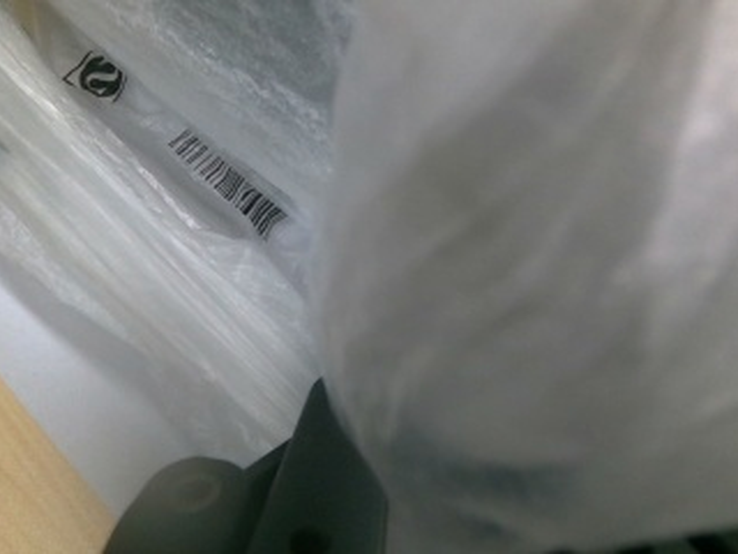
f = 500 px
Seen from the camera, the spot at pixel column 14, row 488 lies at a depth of 11 centimetres.
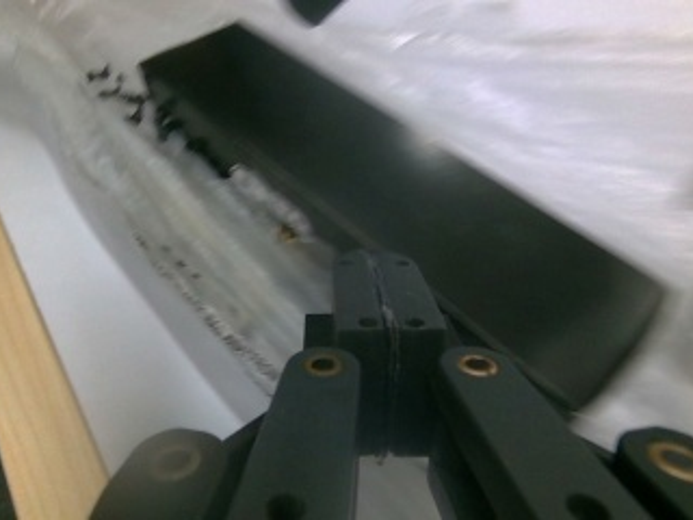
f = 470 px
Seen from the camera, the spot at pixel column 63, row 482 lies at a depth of 16 centimetres.
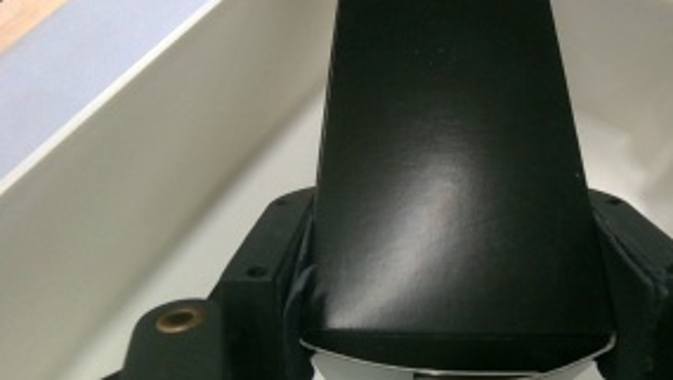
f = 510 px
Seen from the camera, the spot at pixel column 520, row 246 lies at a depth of 8 centimetres.
